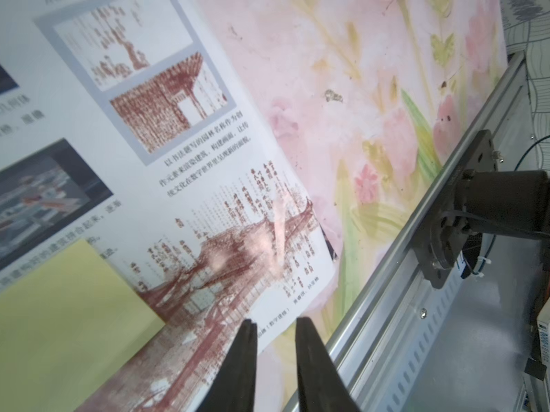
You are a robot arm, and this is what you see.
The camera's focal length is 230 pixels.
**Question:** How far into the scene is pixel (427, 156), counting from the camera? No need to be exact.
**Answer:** Approximately 22 centimeters.

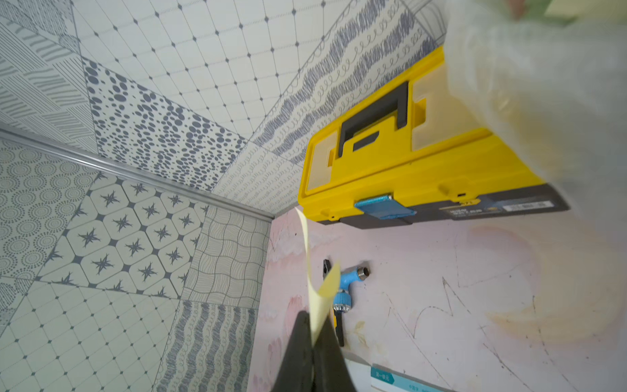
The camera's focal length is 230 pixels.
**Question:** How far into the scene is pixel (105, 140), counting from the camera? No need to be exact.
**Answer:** Approximately 63 centimeters.

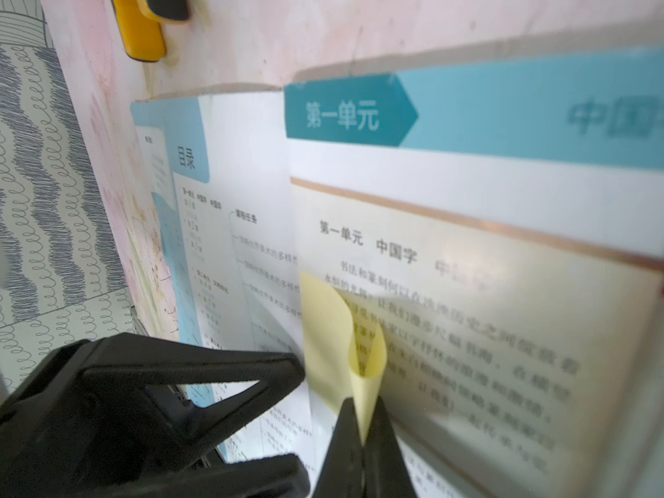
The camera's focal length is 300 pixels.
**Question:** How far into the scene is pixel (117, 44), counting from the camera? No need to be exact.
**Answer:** Approximately 21 centimeters.

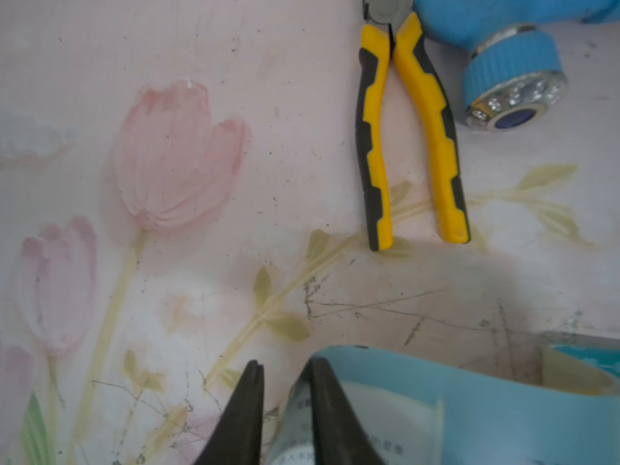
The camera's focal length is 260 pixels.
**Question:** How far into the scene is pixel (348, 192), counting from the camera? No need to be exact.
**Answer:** Approximately 16 centimeters.

